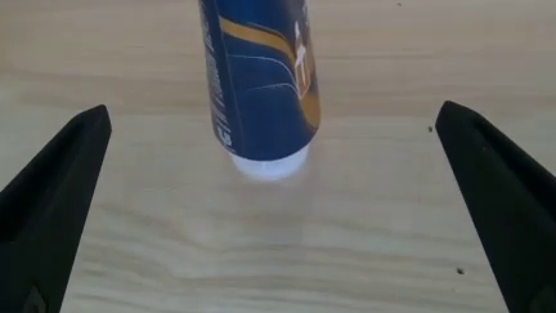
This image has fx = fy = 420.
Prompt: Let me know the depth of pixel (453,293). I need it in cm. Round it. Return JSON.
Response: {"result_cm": 20}

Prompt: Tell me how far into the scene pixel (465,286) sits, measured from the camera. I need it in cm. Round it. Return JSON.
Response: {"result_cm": 20}

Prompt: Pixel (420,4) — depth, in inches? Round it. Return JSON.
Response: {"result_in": 13}

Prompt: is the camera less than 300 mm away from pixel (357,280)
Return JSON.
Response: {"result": true}

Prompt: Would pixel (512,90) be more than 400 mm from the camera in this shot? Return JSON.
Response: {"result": false}

